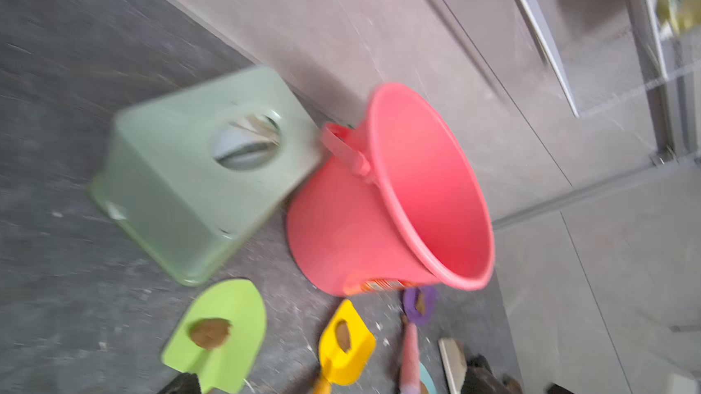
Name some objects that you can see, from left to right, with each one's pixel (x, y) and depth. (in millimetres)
1. green plastic box: [191, 174], 195 mm
2. pink bucket: [411, 145], 365 mm

